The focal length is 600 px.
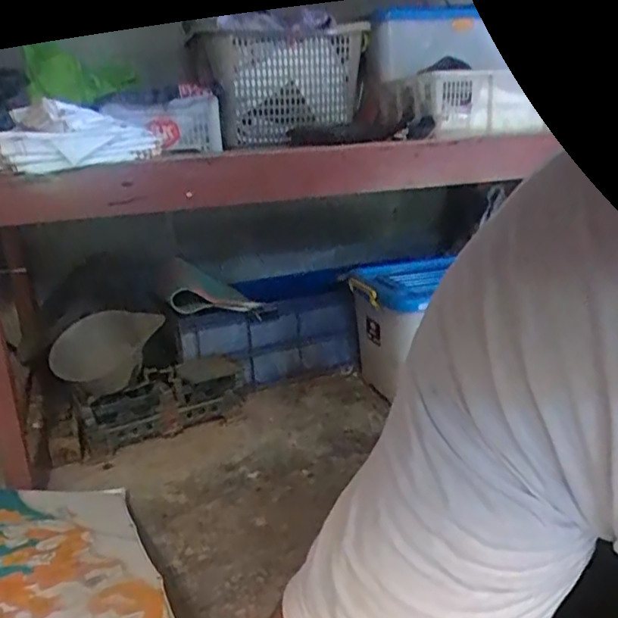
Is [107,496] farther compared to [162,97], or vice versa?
[162,97]

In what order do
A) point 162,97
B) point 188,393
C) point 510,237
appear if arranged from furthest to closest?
1. point 188,393
2. point 162,97
3. point 510,237

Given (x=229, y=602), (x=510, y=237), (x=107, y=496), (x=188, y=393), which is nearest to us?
(x=510, y=237)

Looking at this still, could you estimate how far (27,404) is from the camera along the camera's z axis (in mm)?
1725

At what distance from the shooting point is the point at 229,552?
116.7 cm

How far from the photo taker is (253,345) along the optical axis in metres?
1.766

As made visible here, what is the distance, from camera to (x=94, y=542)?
1071 mm

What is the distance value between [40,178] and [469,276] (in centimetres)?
107.0

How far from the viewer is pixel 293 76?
1.561m

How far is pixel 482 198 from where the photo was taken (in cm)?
203.8

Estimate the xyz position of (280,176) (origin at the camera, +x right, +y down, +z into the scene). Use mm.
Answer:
(-61, -284, 1287)

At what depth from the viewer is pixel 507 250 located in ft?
0.794

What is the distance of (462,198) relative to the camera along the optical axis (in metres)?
2.043

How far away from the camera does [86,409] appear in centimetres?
148.3

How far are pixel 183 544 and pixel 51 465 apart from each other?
0.544 m

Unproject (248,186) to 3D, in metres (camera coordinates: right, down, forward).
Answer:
(-0.127, -0.259, 1.266)

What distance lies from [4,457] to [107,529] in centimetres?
58.3

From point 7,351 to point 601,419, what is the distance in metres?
1.630

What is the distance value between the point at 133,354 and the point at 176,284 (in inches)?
16.33

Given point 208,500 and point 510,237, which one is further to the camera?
point 208,500

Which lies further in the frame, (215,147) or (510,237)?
(215,147)

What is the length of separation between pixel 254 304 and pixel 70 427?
606 mm

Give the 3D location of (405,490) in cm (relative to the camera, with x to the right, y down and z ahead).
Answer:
(4.5, 8.4, 27.7)
